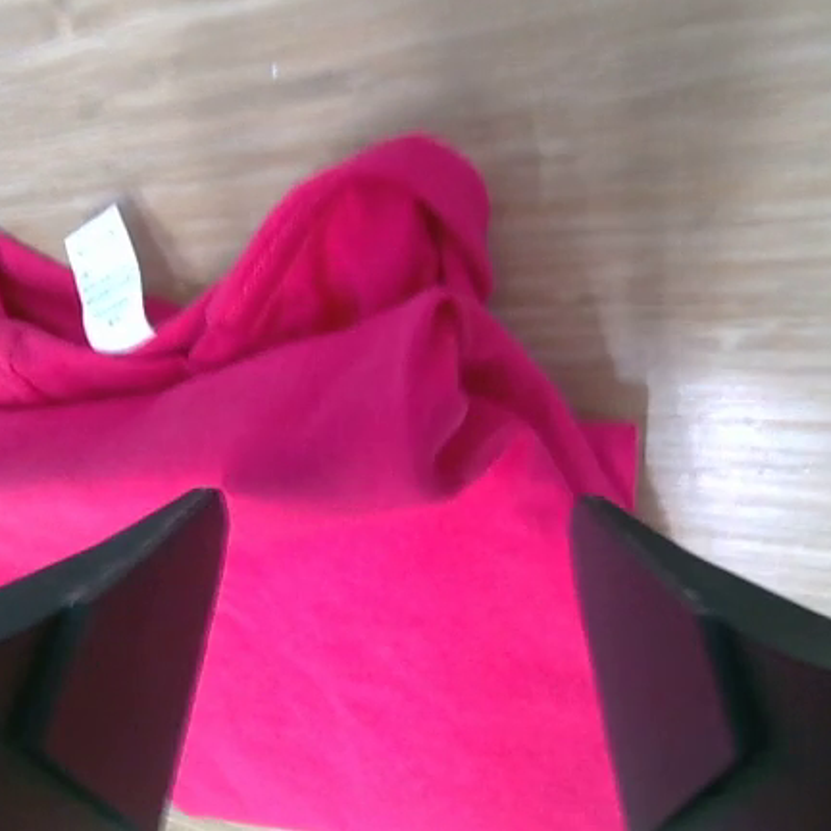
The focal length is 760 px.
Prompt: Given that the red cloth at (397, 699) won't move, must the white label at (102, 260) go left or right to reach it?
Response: Right

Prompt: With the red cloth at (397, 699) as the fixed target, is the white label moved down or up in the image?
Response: Down

